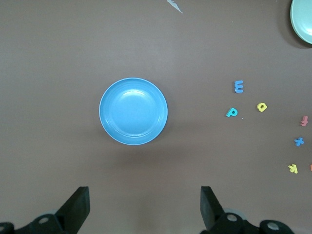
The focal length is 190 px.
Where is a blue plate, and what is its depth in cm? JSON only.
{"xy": [133, 111], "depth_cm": 56.7}
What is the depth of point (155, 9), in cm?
52.3
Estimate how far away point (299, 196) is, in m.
0.657
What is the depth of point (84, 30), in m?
0.523
